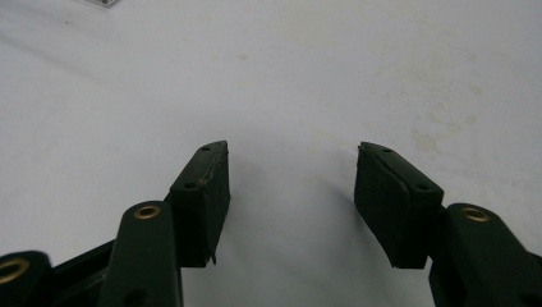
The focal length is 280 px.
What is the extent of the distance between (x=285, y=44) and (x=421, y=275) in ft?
0.449

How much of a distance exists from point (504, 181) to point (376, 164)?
0.085 metres

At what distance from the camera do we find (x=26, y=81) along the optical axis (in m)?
0.144

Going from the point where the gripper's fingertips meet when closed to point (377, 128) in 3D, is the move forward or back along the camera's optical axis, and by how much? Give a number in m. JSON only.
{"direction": "forward", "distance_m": 0.025}

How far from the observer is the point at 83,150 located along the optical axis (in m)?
0.125

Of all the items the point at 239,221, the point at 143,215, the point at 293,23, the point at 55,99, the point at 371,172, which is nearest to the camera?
the point at 143,215

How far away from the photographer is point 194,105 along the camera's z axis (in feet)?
0.461

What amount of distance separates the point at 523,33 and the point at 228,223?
22.3 cm

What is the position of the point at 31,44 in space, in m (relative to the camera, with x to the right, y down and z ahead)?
(-0.137, -0.063, 0.159)

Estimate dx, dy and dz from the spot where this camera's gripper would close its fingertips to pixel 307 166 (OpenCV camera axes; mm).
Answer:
(8, 0, 12)

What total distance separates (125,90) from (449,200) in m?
0.163

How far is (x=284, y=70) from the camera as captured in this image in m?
0.155

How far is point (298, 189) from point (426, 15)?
0.525ft

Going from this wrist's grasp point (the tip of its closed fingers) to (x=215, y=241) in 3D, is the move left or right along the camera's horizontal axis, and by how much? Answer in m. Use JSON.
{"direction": "left", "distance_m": 0.025}

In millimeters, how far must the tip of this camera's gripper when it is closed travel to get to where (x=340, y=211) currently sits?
27

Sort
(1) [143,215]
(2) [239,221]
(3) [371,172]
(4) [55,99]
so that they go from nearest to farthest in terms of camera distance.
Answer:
(1) [143,215] < (3) [371,172] < (2) [239,221] < (4) [55,99]

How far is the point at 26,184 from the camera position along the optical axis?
0.115m

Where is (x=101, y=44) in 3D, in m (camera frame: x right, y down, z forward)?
(-0.099, -0.064, 0.161)

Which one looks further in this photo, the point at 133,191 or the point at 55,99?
the point at 55,99

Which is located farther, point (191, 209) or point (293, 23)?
point (293, 23)

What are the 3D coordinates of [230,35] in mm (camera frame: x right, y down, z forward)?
(-24, -72, 169)

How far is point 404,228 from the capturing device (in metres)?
0.070

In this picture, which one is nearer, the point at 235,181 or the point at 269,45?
the point at 235,181

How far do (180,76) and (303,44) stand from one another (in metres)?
0.075

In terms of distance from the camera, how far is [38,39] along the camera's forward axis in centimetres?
16.1

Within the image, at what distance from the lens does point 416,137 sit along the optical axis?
135mm

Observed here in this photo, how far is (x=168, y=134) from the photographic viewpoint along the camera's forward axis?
13.0 cm
